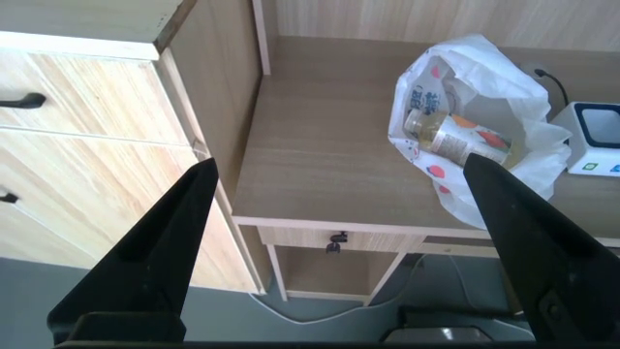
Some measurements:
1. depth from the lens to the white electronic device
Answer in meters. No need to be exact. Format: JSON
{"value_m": 0.51}
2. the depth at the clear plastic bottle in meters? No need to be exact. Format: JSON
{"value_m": 0.51}
